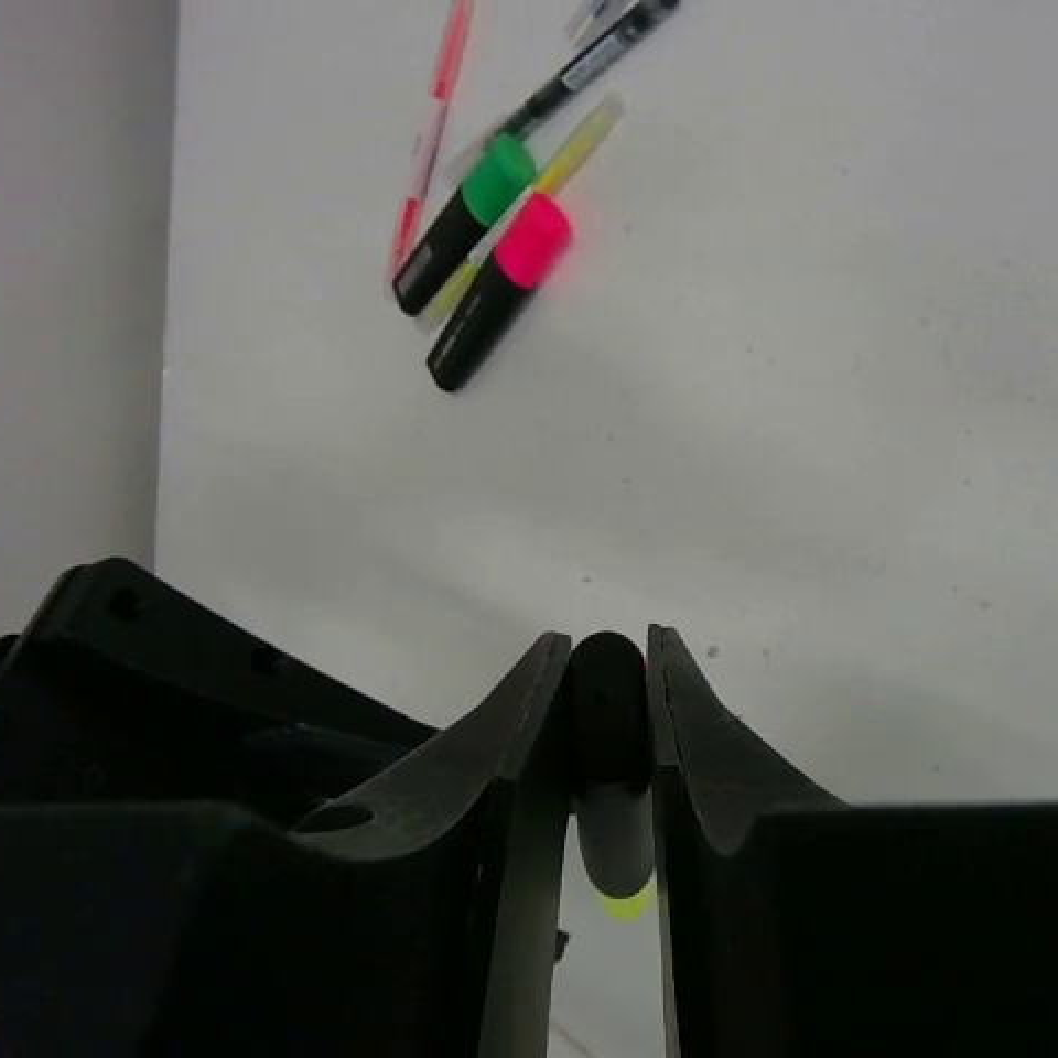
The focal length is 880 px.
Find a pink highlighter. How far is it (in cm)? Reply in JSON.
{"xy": [538, 236], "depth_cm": 36.6}
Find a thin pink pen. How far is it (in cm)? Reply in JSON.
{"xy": [450, 54], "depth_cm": 41.2}
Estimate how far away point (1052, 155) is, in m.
0.248
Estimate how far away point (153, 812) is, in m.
0.034
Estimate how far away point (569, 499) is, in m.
0.384
